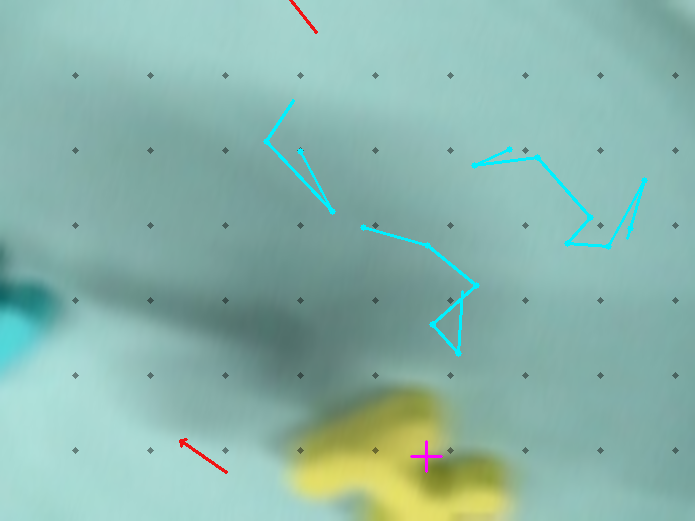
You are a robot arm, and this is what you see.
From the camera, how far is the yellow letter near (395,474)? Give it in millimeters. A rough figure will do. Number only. 185
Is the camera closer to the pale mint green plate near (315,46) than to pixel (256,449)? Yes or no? Yes
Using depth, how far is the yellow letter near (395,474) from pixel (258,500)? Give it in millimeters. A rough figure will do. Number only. 36
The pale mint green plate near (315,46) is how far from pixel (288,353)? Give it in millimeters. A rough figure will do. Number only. 60
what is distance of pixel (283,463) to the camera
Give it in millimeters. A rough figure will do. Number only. 202
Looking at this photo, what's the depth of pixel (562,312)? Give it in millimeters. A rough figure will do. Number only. 175
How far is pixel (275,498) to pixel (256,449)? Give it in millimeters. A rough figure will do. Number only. 13
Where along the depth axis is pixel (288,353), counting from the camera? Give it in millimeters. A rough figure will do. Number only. 185
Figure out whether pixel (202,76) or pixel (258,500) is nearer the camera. pixel (202,76)
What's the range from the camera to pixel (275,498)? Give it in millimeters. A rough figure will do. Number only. 208
